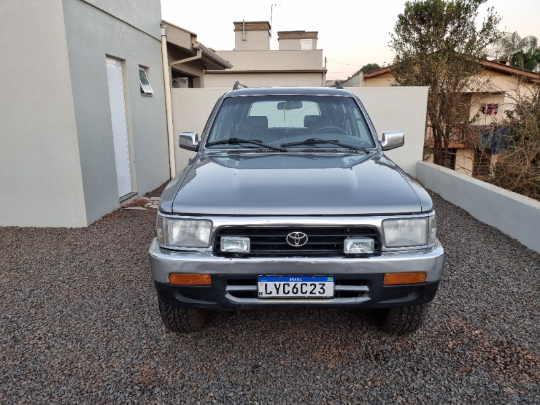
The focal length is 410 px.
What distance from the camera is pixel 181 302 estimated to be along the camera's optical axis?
250 cm

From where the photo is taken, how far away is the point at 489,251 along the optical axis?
480 centimetres

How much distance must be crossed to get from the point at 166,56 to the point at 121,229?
17.4 ft

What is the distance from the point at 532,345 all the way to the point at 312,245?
1825 millimetres

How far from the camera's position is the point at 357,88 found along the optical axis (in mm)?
9516

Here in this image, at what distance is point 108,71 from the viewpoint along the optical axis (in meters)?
6.84

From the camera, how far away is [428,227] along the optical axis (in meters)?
2.44

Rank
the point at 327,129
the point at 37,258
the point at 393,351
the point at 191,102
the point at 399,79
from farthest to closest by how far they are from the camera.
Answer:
the point at 399,79, the point at 191,102, the point at 37,258, the point at 327,129, the point at 393,351

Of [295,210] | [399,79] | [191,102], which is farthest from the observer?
[399,79]

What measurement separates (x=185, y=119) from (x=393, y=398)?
862 centimetres

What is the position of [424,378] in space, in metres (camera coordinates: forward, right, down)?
(2.52, 0.96, 1.09)

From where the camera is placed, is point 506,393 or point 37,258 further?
point 37,258

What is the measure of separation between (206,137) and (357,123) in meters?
1.41

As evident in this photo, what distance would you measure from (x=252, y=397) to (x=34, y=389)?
131cm

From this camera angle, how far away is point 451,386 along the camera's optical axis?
2.45 m

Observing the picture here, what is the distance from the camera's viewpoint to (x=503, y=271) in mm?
4215

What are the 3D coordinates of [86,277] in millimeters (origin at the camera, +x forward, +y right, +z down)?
(4117, -1864, 763)

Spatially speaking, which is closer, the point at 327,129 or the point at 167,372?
the point at 167,372

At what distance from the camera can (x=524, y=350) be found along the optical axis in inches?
110

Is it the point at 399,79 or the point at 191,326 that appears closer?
the point at 191,326

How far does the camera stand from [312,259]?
7.72 ft

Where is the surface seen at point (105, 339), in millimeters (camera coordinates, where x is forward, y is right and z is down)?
(2988, -1209, 1005)

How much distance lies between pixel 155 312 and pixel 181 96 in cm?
740
